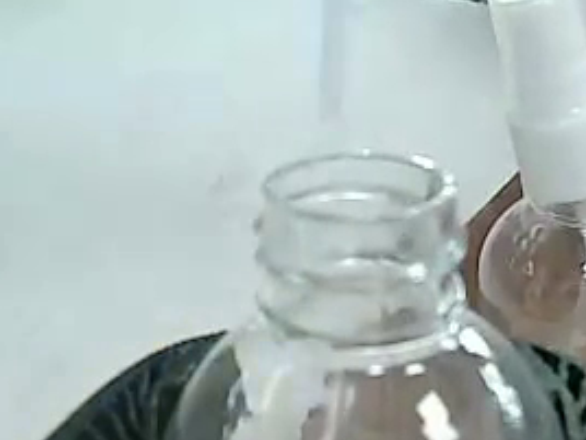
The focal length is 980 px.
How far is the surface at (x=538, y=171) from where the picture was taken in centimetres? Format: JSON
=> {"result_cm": 18.3}
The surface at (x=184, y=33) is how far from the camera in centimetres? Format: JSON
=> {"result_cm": 56.7}
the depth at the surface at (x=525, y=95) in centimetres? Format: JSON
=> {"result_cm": 17.8}
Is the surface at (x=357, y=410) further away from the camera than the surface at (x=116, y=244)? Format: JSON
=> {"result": false}
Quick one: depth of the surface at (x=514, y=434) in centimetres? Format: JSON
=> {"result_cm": 10.1}
